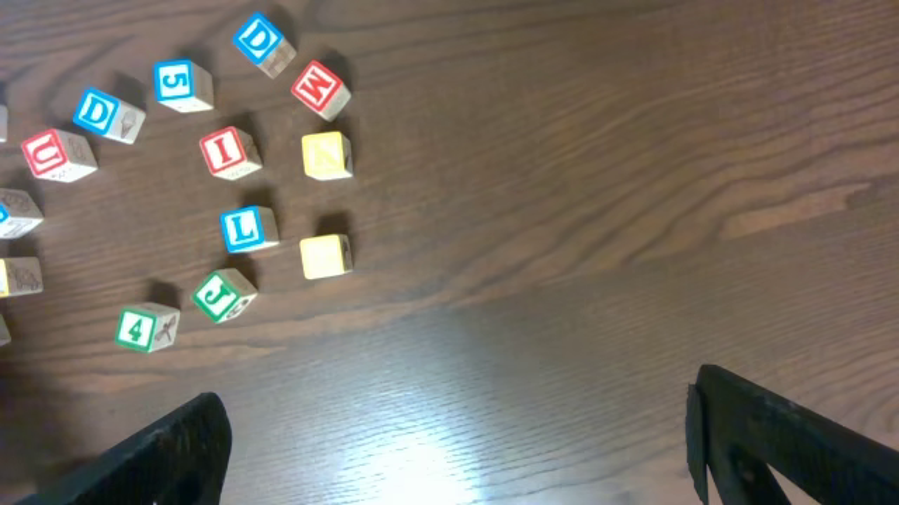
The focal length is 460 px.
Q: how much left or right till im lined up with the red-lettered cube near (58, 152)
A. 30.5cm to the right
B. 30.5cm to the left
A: B
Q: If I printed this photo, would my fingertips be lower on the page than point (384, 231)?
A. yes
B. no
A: A
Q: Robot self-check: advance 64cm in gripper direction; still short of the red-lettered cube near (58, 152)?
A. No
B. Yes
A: A
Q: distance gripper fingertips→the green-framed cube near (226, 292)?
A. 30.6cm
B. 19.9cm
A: A
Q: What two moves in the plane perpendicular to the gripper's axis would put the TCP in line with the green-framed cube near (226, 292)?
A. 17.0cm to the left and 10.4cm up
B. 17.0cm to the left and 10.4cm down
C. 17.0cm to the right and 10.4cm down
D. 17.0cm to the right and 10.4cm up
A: B
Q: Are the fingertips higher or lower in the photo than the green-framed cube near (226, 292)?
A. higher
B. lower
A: B
